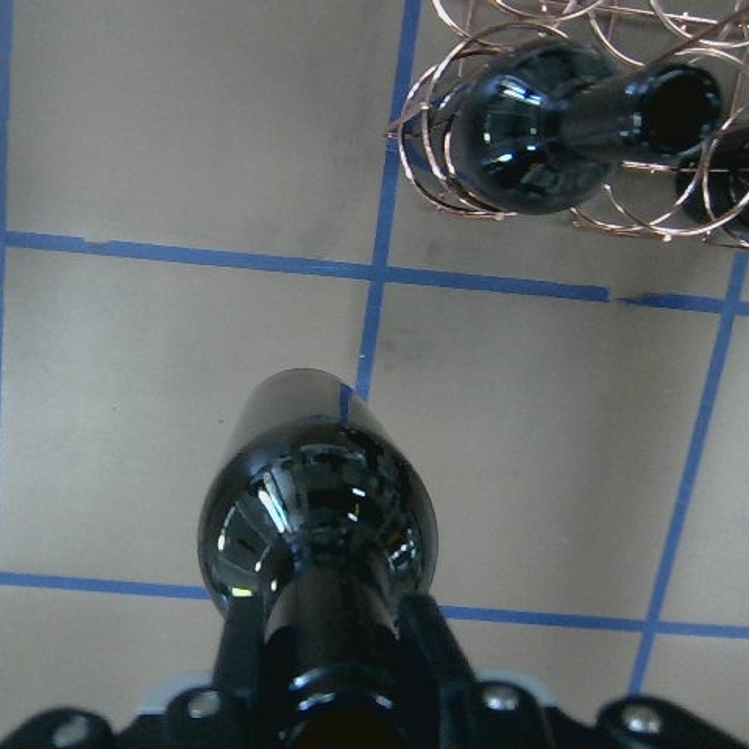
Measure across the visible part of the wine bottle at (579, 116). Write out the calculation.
True size ≈ 5.9 cm
Opposite edges: (543, 41), (608, 174)
Size in the image = √((608 − 543)² + (174 − 41)²) = 148 px
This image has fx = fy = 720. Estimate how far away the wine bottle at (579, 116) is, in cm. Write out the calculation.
Distance = focal length × true size / size in the image = 720 × 5.9 / 148 = 28.7 cm
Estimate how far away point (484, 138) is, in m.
0.293
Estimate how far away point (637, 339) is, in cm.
48.3
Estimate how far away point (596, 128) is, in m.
0.229
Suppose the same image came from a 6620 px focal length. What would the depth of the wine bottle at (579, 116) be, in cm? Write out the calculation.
Distance = focal length × true size / size in the image = 6620 × 5.9 / 148 = 263.9 cm
